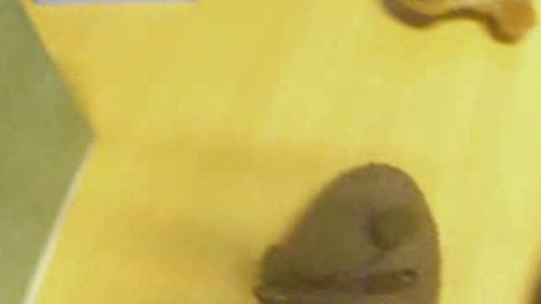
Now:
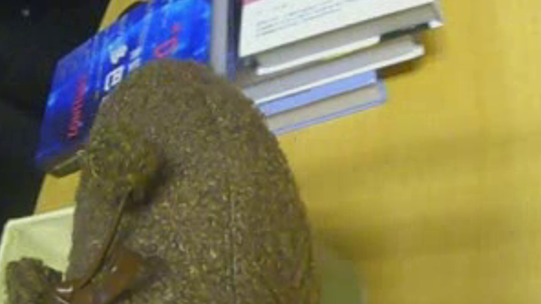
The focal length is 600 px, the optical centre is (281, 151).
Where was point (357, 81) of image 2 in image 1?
out of view
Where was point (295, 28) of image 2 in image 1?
out of view
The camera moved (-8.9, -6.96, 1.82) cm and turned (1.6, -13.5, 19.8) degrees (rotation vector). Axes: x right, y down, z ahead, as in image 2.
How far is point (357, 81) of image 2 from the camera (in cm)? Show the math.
Same point in image 1: out of view, so can't triangulate
Estimated depth ~ 48.0 cm
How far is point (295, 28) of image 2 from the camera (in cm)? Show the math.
Same point in image 1: out of view, so can't triangulate
Estimated depth ~ 45.3 cm
